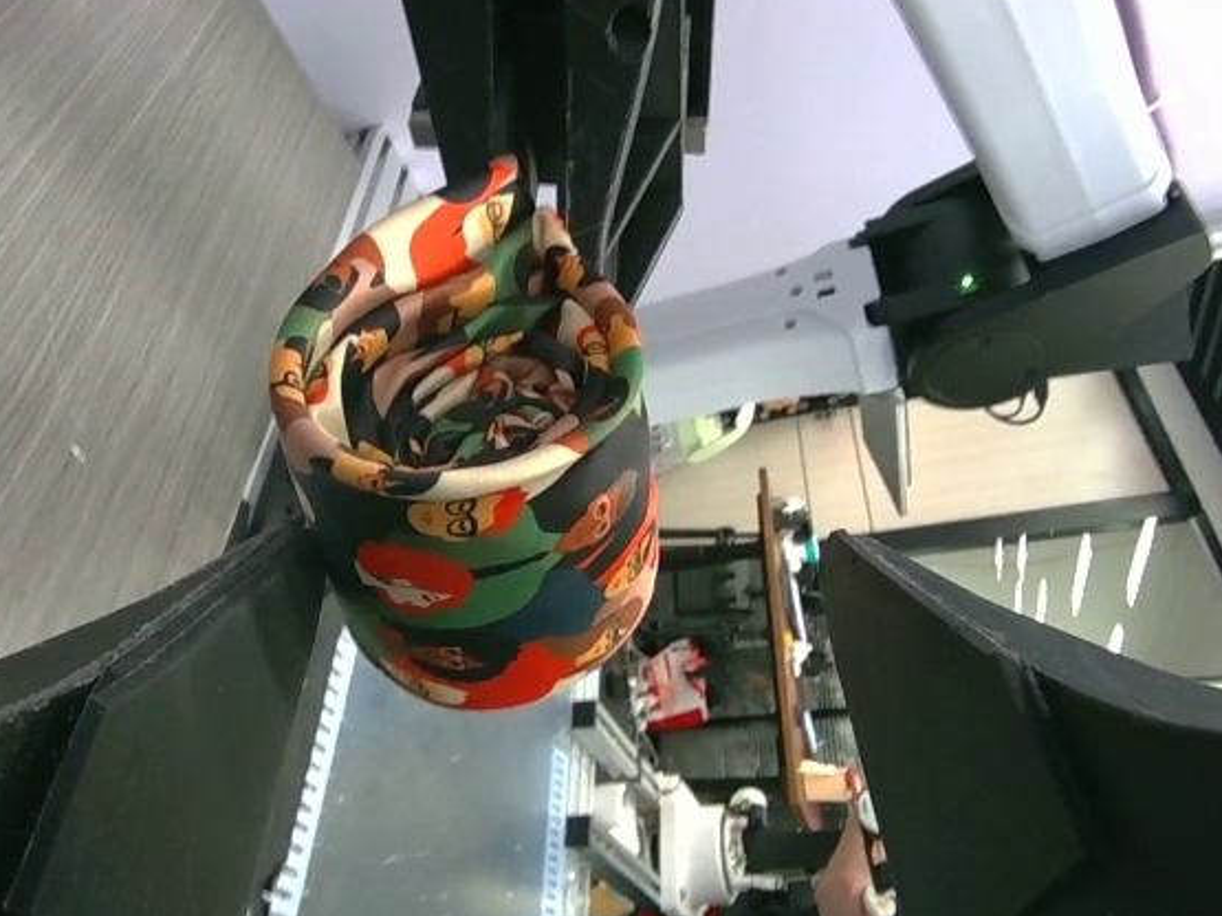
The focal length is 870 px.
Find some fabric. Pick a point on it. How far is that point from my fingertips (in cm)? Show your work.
Where the fingertips would meet: at (570, 542), depth ≈ 14.9 cm
Fabric: at (459, 364), depth ≈ 15.7 cm
Forward = object depth − fingertip depth = 15.7 − 14.9 = 0.8 cm
Right of the fingertips ≈ -2.0 cm
Down from the fingertips ≈ -3.1 cm
Straight-line distance = √(forward² + right² + down²) = √(0.8² + (-2.0)² + (-3.1)²) = 3.8 cm
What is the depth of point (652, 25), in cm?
16.9
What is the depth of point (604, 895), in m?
1.01
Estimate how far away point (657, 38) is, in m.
0.19
